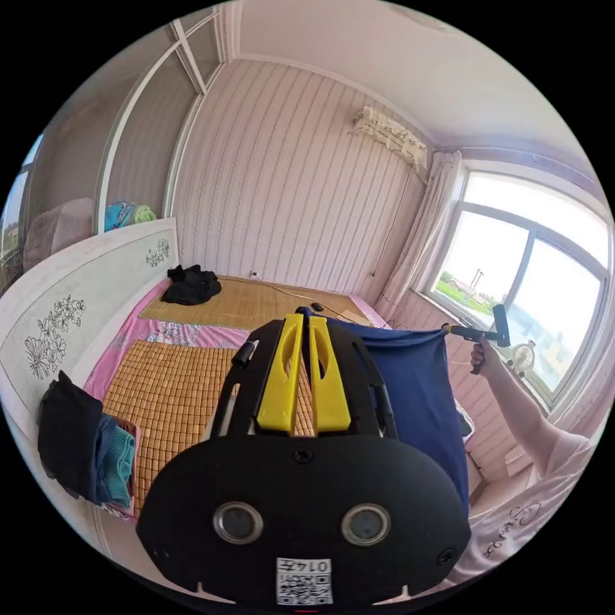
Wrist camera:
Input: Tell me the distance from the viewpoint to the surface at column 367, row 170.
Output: 163.4 cm
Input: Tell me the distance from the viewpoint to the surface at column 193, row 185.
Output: 125.5 cm
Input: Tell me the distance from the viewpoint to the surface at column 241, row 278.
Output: 185.8 cm
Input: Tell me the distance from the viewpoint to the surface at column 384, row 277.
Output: 251.2 cm
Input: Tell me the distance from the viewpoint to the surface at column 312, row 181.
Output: 159.5 cm
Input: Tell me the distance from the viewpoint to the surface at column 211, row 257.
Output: 172.6 cm
